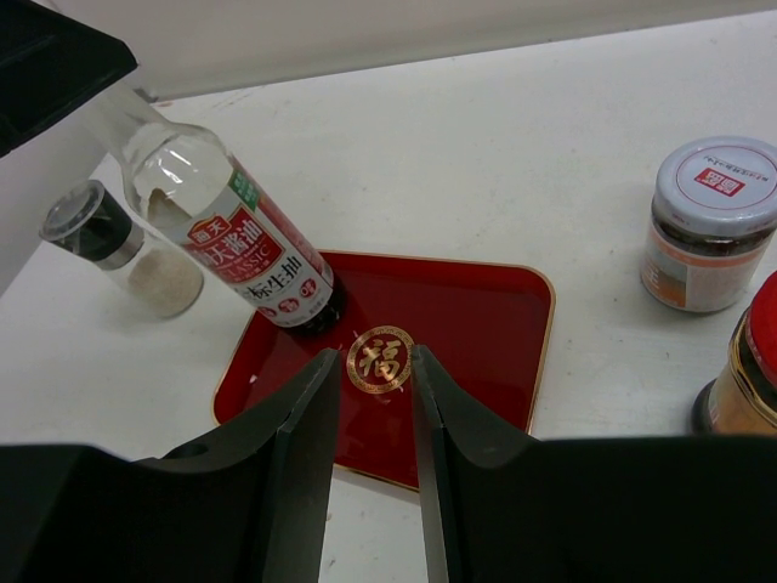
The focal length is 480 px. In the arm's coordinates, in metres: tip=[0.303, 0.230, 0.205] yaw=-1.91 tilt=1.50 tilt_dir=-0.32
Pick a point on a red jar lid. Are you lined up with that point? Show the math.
Red jar lid: at (759, 312)
Going straight down, the gripper lands at: (485, 493)
Offset right in the image ~ 0.125 m
Offset up in the image ~ 0.019 m
Image right, in the arm's axes = (cos(yaw), sin(yaw)) = (cos(-1.91), sin(-1.91)) = (-0.333, -0.943)
Image up, in the arm's axes = (-sin(yaw), cos(yaw)) = (0.943, -0.333)
Move = offset right * image right + offset up * image up = 0.125 * (-0.333, -0.943) + 0.019 * (0.943, -0.333) = (-0.024, -0.124) m
Target = tip + move = (0.303, 0.230) + (-0.024, -0.124) = (0.279, 0.106) m
Length of the move = sqrt((-0.024)**2 + (-0.124)**2) = 0.126 m
Lined up (within 0.02 m)? 0.126 >= 0.02, so no
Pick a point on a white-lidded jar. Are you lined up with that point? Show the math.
White-lidded jar: at (713, 221)
Going straight down, the gripper lands at: (485, 493)
Offset right in the image ~ 0.145 m
Offset up in the image ~ 0.092 m
Image right, in the arm's axes = (cos(yaw), sin(yaw)) = (cos(-1.91), sin(-1.91)) = (-0.333, -0.943)
Image up, in the arm's axes = (-sin(yaw), cos(yaw)) = (0.943, -0.333)
Move = offset right * image right + offset up * image up = 0.145 * (-0.333, -0.943) + 0.092 * (0.943, -0.333) = (0.038, -0.167) m
Target = tip + move = (0.303, 0.230) + (0.038, -0.167) = (0.341, 0.063) m
Length of the move = sqrt(0.038**2 + (-0.167)**2) = 0.171 m
Lined up (within 0.02 m)? 0.171 >= 0.02, so no
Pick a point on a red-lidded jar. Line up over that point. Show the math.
Red-lidded jar: at (737, 403)
Going straight down, the gripper lands at: (485, 493)
Offset right in the image ~ 0.122 m
Offset up in the image ~ 0.004 m
Image right, in the arm's axes = (cos(yaw), sin(yaw)) = (cos(-1.91), sin(-1.91)) = (-0.333, -0.943)
Image up, in the arm's axes = (-sin(yaw), cos(yaw)) = (0.943, -0.333)
Move = offset right * image right + offset up * image up = 0.122 * (-0.333, -0.943) + 0.004 * (0.943, -0.333) = (-0.037, -0.116) m
Target = tip + move = (0.303, 0.230) + (-0.037, -0.116) = (0.266, 0.114) m
Length of the move = sqrt((-0.037)**2 + (-0.116)**2) = 0.122 m
Lined up before the move (within 0.02 m)? 0.122 >= 0.02, so no
